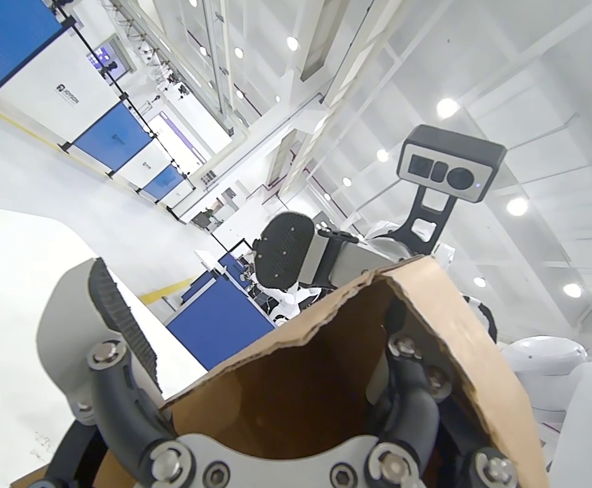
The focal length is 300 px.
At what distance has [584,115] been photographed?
9.837 feet

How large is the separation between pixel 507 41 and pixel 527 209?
221.8 centimetres

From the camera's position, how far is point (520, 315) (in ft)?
18.429

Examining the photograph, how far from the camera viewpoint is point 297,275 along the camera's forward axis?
0.224 meters

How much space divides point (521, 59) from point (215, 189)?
4909 mm

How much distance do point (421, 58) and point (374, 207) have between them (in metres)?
3.369

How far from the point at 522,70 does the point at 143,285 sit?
4.381 m

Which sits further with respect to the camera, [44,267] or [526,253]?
[526,253]

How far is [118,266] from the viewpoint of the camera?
2552mm

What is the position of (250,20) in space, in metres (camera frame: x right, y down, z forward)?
(-0.773, -3.792, 5.189)

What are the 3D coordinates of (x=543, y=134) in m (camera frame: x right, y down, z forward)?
(2.770, -1.228, 3.433)

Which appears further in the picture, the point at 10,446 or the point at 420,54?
the point at 420,54

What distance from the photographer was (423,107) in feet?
14.412

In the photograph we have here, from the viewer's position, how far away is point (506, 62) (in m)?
3.219

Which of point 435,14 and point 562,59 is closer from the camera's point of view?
point 562,59

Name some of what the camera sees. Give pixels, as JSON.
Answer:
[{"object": "carton", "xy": [327, 380]}]

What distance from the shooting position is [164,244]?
4450mm

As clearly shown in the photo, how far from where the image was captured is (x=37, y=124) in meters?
3.313
